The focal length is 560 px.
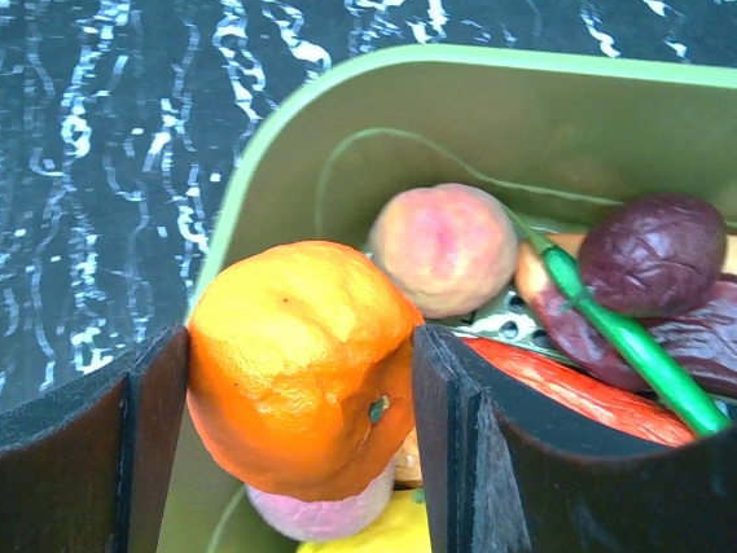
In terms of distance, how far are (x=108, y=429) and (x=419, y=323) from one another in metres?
0.092

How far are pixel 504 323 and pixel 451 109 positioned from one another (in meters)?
0.141

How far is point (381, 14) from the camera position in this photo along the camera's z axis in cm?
42.4

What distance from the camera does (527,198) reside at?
32.0 centimetres

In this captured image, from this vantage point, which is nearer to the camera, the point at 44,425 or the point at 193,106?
the point at 44,425

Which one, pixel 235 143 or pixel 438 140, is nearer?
pixel 438 140

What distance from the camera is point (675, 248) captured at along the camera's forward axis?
247 mm

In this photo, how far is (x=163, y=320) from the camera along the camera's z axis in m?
0.414

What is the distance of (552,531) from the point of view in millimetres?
64

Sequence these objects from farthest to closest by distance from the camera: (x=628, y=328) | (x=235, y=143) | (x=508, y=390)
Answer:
(x=235, y=143) → (x=628, y=328) → (x=508, y=390)

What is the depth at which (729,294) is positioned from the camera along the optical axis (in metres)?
0.279

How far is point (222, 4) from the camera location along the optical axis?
46.1 cm

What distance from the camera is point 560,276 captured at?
295mm

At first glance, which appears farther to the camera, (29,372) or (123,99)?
(123,99)

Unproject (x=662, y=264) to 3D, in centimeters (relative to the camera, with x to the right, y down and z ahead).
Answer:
(12.6, -0.5, 24.8)

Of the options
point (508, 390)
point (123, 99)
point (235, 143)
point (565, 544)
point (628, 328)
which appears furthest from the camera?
point (123, 99)

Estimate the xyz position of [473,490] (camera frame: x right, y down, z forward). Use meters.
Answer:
(0.017, 0.035, 0.094)

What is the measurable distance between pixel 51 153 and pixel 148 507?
0.462m

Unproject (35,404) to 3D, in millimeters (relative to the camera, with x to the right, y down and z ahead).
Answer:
(-51, 20, 83)

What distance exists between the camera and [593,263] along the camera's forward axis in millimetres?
265

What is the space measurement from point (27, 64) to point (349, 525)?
0.506 metres

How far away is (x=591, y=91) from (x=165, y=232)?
325mm

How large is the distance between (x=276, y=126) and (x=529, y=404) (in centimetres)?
17.3
